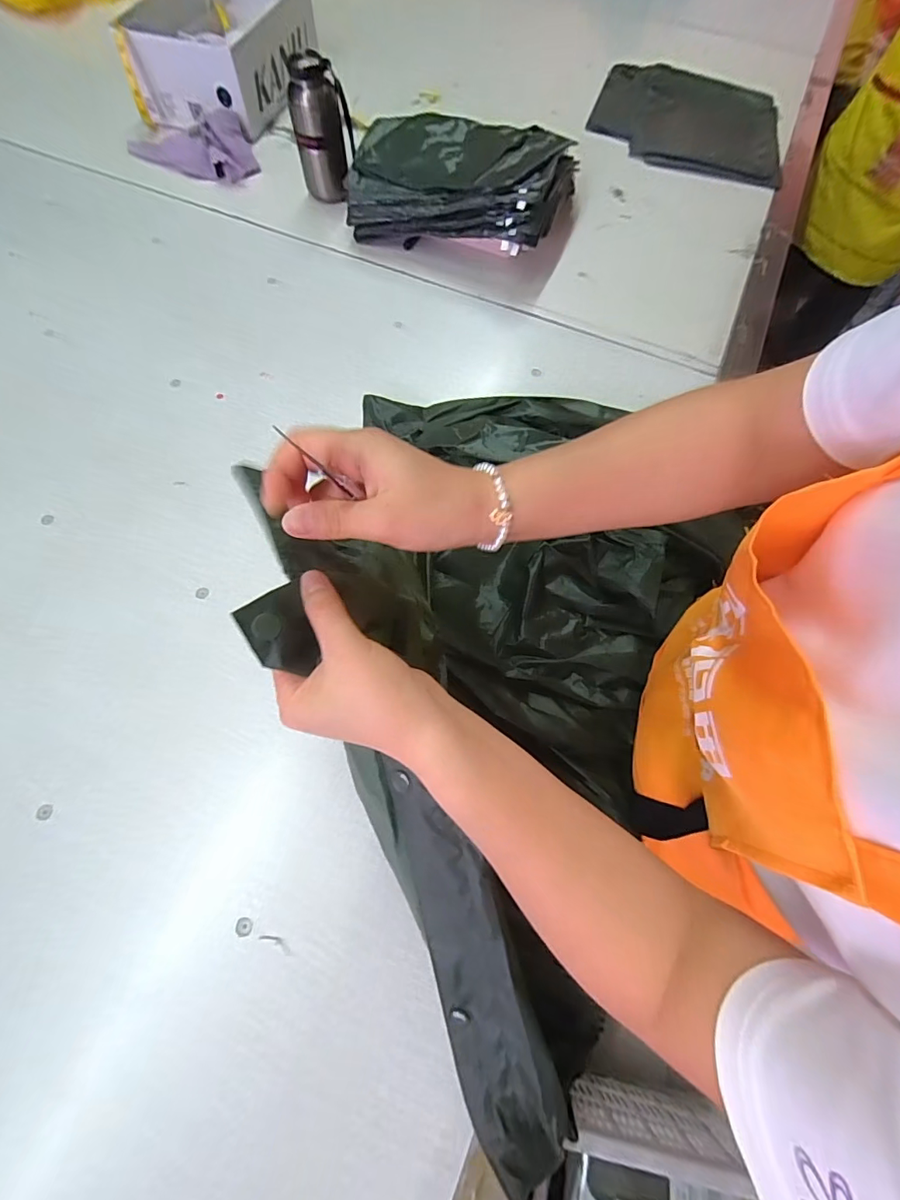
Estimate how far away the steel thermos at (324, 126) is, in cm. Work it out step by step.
Opposite edges: (306, 49), (338, 202)
Real span across the line of sight ≈ 24.8 cm
Span in pixels = √((338 - 306)² + (202 - 49)²) = 156 px
Focal length ≈ 460 px
Depth = focal length × real span / span in pixels = 460 × 24.8 / 156 = 73.1 cm
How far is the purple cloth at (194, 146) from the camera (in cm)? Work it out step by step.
Opposite edges: (130, 154), (238, 117)
Real span across the line of sight ≈ 20.6 cm
Span in pixels = √((238 - 130)² + (154 - 117)²) = 114 px
Depth = focal length × real span / span in pixels = 460 × 20.6 / 114 = 83.1 cm
